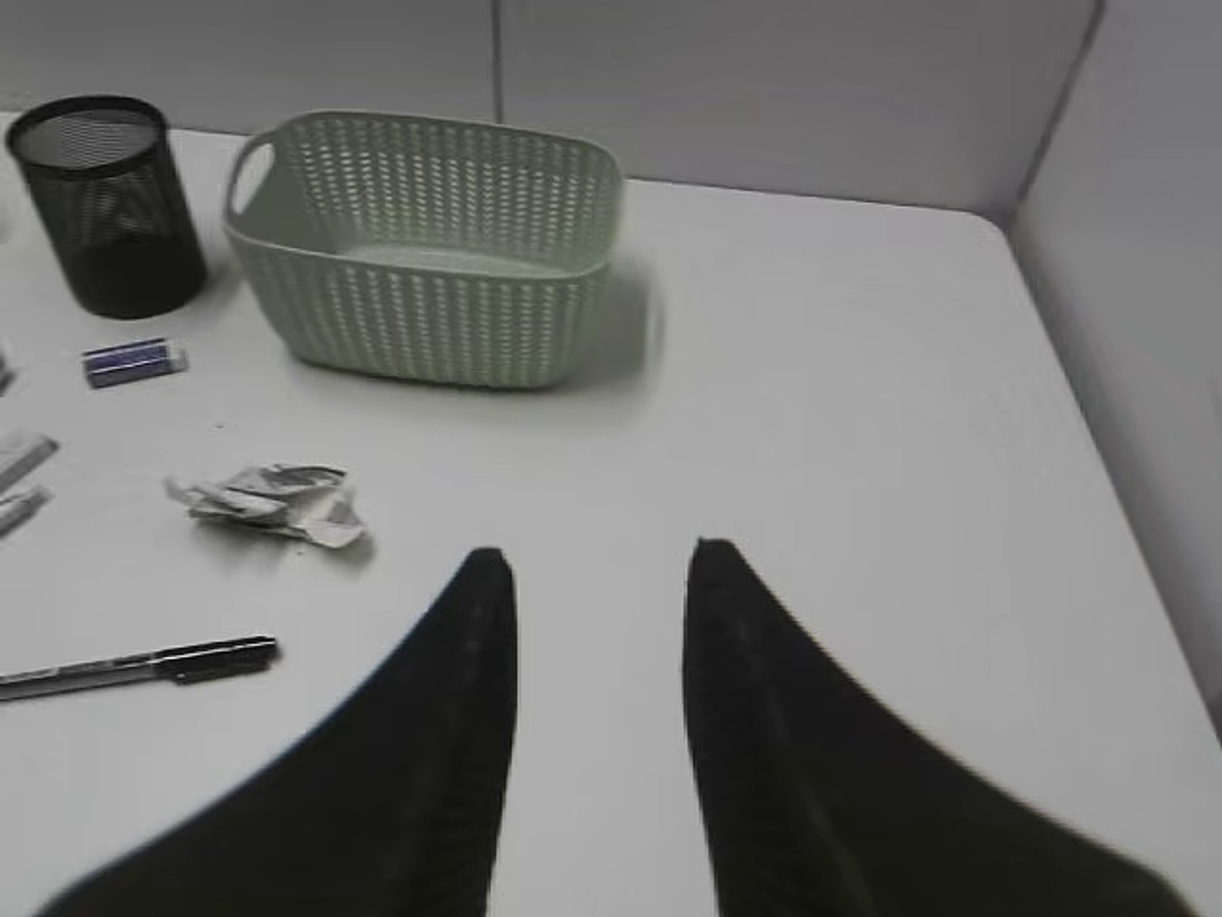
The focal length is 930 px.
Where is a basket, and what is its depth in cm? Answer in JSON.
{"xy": [430, 249], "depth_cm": 61.2}
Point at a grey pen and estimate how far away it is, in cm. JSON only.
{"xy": [231, 658], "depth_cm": 39.7}
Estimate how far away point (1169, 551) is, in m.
0.493
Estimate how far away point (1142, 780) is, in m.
0.393
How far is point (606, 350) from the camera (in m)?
0.558
